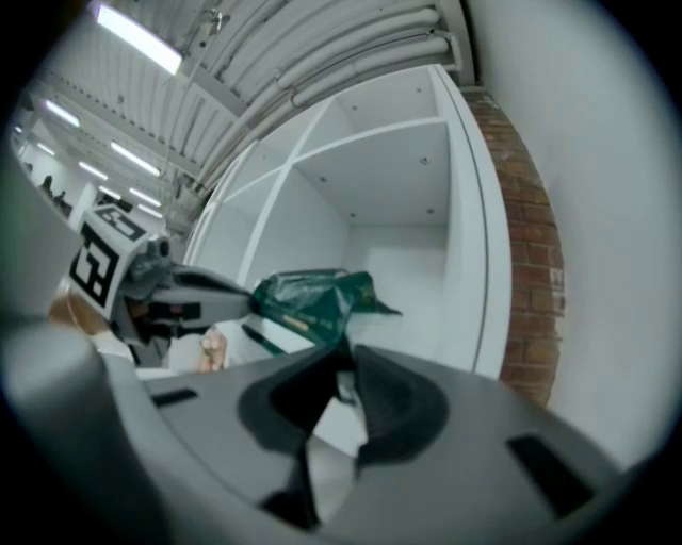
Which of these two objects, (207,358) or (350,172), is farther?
(207,358)

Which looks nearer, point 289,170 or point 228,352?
point 228,352

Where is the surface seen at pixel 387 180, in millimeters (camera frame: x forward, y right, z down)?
(252, 75, -150)

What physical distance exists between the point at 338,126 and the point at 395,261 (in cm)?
39.4

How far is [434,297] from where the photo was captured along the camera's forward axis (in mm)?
301

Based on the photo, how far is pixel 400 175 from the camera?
232mm

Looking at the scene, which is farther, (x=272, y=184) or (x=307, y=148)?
(x=272, y=184)

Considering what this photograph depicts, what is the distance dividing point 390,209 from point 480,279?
27.9 cm

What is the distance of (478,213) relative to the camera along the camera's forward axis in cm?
9.6

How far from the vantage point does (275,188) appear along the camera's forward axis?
25.8cm

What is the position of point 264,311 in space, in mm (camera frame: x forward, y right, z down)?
(156, -84, 47)

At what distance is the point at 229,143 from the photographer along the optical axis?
1207mm

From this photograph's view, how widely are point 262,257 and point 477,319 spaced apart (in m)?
0.27

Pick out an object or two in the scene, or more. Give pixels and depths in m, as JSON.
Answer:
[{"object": "pack", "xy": [314, 300], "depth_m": 0.132}]

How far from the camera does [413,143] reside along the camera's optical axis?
170mm

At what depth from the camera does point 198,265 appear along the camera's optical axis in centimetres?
43.8

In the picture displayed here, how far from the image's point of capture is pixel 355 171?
9.91 inches

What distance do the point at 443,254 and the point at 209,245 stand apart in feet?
2.32
